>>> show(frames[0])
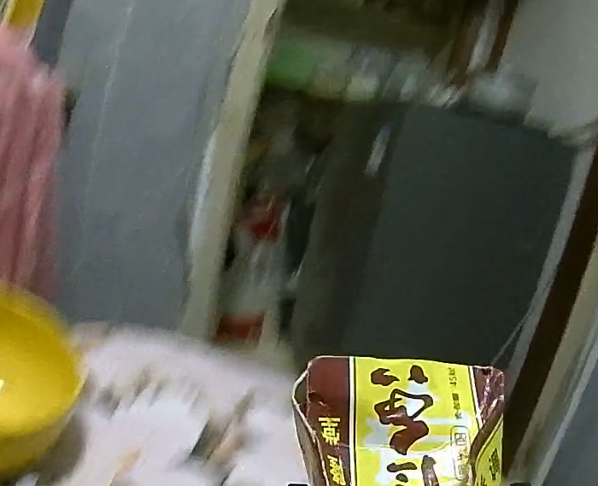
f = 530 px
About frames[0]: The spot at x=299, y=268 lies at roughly 171.2 cm from the camera.
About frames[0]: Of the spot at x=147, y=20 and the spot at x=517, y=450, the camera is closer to the spot at x=147, y=20.
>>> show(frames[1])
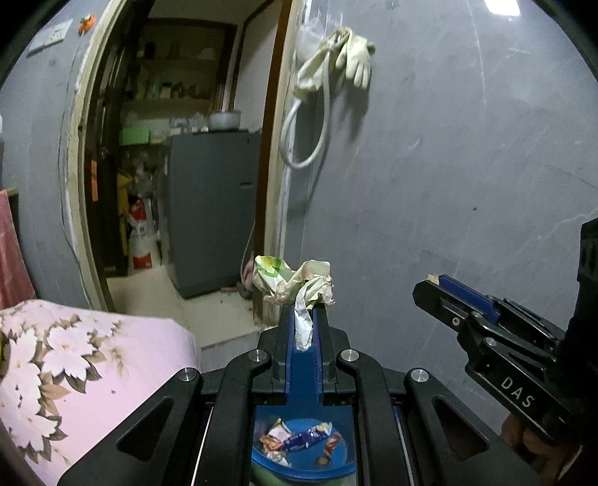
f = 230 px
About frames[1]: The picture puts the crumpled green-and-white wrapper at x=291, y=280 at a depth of 12.7 cm.
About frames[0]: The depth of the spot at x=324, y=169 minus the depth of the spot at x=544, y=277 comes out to 35.7 cm.
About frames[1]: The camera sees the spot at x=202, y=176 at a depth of 95.7 cm.
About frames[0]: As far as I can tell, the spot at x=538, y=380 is 96.9 cm from the camera.
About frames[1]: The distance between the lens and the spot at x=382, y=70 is 50.0 cm.
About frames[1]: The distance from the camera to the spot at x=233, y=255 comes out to 120.8 cm.
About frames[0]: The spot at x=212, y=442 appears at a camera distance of 33.7 cm.
